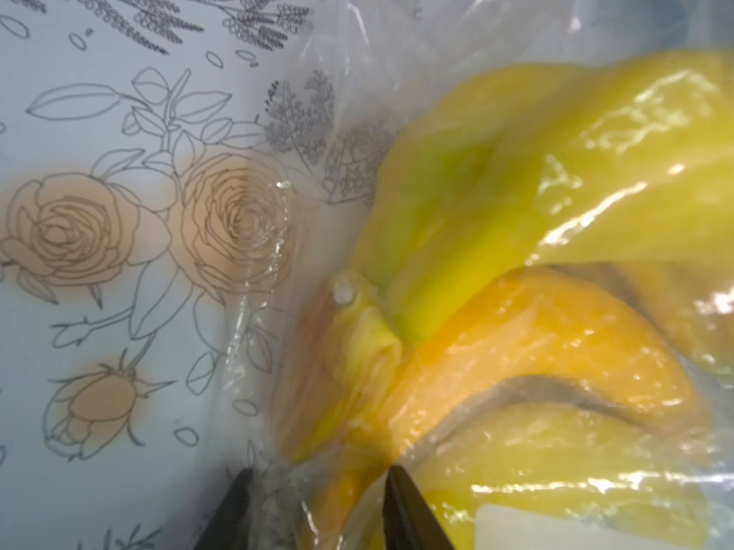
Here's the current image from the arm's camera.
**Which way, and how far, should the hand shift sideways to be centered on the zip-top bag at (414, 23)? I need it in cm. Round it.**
4 centimeters right

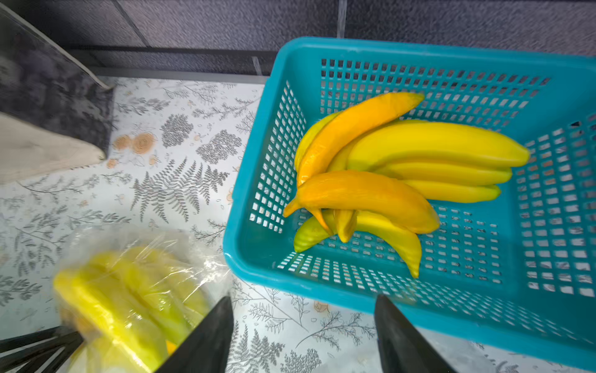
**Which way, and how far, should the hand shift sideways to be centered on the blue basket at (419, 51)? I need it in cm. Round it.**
13 centimeters right

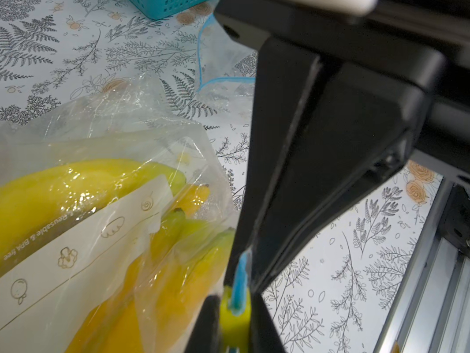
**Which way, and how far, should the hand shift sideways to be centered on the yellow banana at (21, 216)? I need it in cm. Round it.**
13 centimeters left

